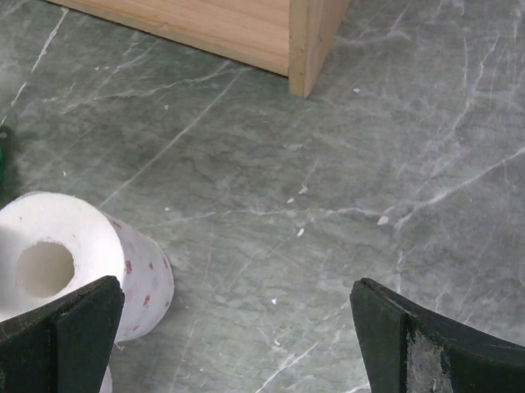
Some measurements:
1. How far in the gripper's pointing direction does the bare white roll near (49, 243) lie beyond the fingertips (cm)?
Approximately 7.9 cm.
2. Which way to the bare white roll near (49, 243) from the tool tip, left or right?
Left.
